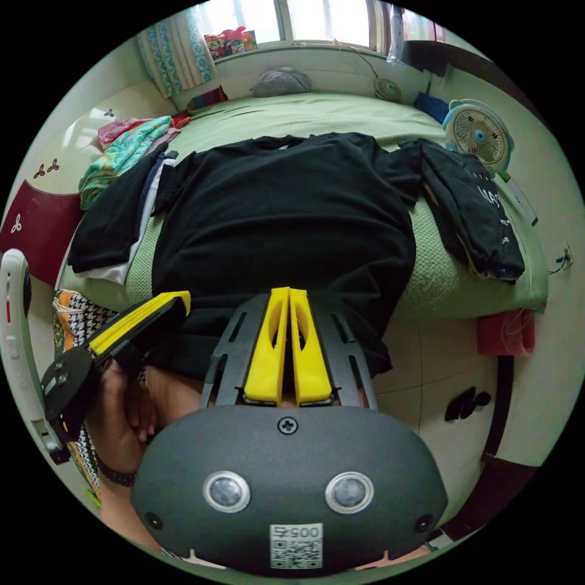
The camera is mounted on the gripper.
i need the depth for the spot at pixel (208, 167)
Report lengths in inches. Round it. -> about 11 inches
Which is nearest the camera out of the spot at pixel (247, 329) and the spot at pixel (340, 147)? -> the spot at pixel (247, 329)
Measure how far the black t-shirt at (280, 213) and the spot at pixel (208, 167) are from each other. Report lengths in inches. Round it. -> about 9 inches
